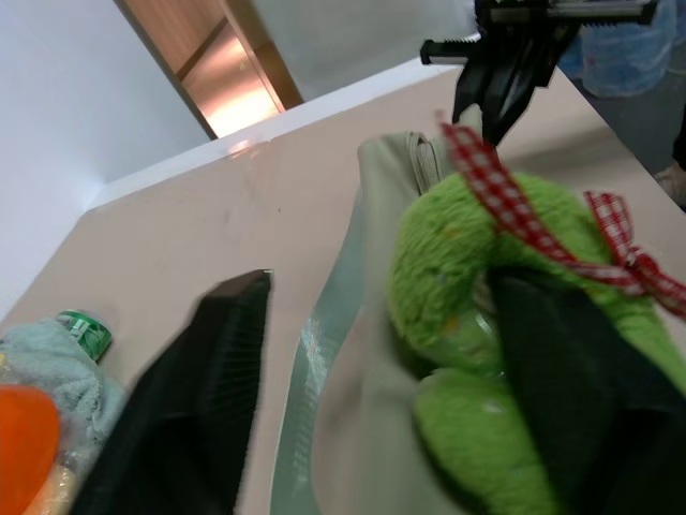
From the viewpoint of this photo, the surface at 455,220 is 90 mm away.
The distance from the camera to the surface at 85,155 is 784 mm.
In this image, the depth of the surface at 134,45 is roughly 1005 mm.
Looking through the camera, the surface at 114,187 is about 785 mm away.
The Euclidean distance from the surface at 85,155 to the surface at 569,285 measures 900 mm.
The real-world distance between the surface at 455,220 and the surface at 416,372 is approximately 38 mm.
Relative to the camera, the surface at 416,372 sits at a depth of 103 mm.
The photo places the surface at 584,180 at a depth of 329 mm.
